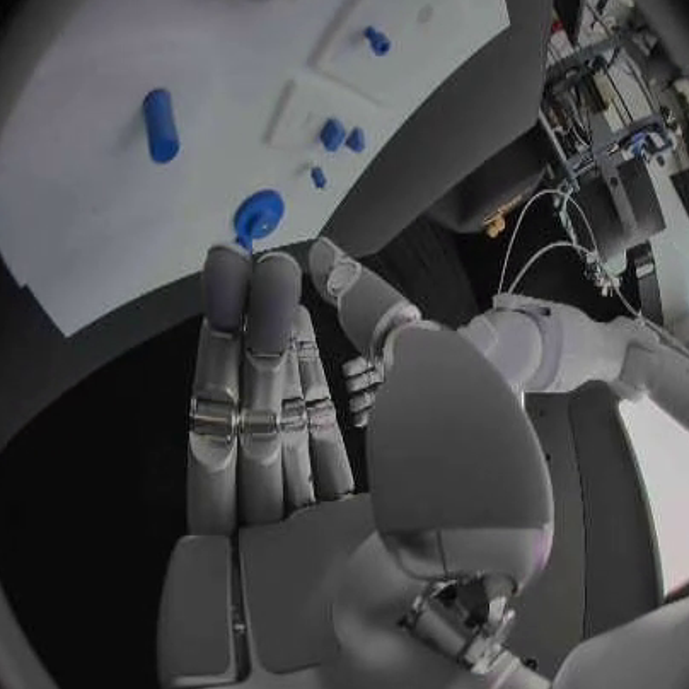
### depth check: the spot at [405, 181] vs the spot at [335, 193], which is farther
the spot at [405, 181]

### Does the spot at [435, 266] lie beyond 100 centimetres of the camera?
yes

### Between the spot at [413, 263] and the spot at [248, 200], which is further from where the shot was taken?
the spot at [413, 263]

### Any idea how far the spot at [248, 200] is from the spot at [166, 248]? Round it.
about 9 centimetres

### depth from camera for the spot at [207, 149]
Round it.
about 14 centimetres

